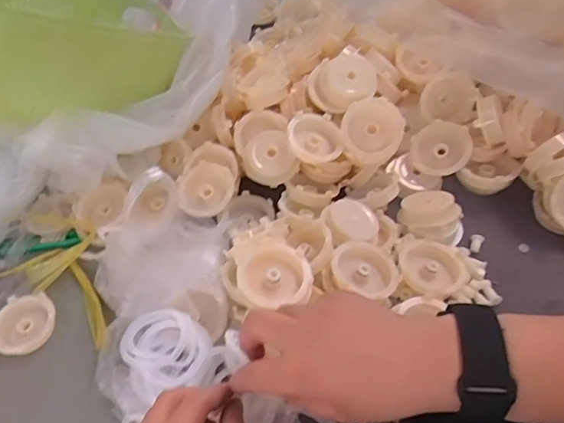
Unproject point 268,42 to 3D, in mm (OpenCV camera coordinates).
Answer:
(-21, -252, 705)

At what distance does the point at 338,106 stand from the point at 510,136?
0.567 ft

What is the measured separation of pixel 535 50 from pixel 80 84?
0.483 m

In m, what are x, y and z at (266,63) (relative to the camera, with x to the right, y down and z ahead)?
(-0.018, -0.165, 0.527)

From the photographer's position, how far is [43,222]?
0.496 metres

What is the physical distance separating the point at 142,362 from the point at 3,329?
154mm

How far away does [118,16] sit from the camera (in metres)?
0.590

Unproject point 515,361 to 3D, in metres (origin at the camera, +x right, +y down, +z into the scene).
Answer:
(0.121, 0.078, 0.252)

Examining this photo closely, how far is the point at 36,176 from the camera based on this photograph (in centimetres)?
49.2

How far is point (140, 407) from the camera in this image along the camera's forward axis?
1.184ft

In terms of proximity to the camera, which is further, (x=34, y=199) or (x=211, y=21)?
(x=211, y=21)

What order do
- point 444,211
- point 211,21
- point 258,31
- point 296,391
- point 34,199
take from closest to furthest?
point 296,391 → point 444,211 → point 34,199 → point 211,21 → point 258,31

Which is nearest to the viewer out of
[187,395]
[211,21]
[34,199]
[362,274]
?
[187,395]

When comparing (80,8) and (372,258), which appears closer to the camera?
(372,258)

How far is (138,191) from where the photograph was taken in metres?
0.381

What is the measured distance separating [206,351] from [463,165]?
315 millimetres

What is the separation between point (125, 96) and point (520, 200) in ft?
1.458

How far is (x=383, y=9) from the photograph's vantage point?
1.718 feet

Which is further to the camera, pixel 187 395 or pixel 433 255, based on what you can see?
pixel 433 255

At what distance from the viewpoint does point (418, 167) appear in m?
0.500

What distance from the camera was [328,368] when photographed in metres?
0.267

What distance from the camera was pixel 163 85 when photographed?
52.8 cm

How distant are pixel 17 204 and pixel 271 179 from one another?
0.912 feet
